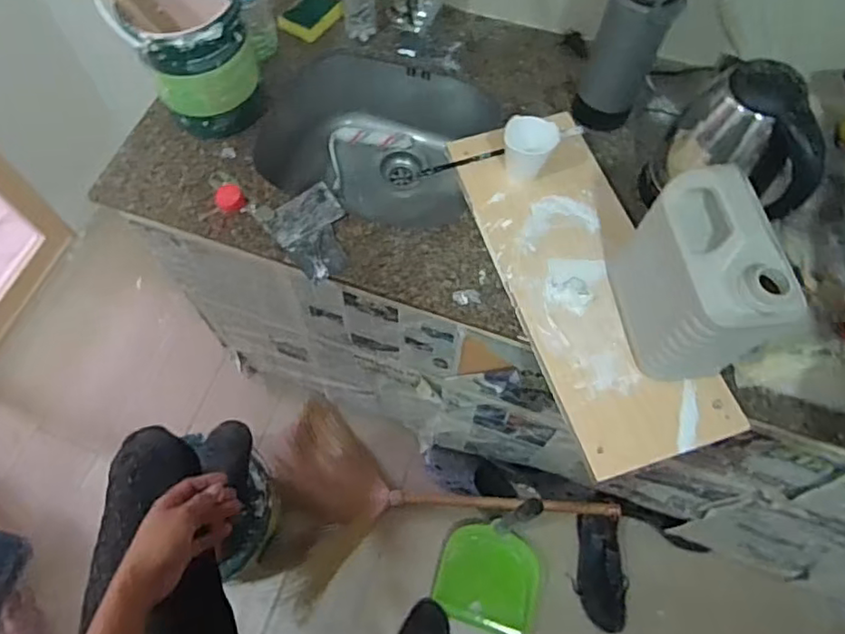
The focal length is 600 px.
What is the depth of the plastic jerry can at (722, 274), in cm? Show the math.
Edge pixels: (668, 182), (744, 359)
Physical size ~ 22.7 cm
Size in the image = sqrt((744 - 668)**2 + (359 - 182)**2) = 193 px
Distance from the camera = focal length * physical size / size in the image = 600 * 22.7 / 193 = 70.6 cm
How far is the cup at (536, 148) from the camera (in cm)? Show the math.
Edge pixels: (531, 115), (531, 179)
Physical size ~ 9.5 cm
Size in the image = 179 - 115 = 64 px
Distance from the camera = focal length * physical size / size in the image = 600 * 9.5 / 64 = 89.1 cm
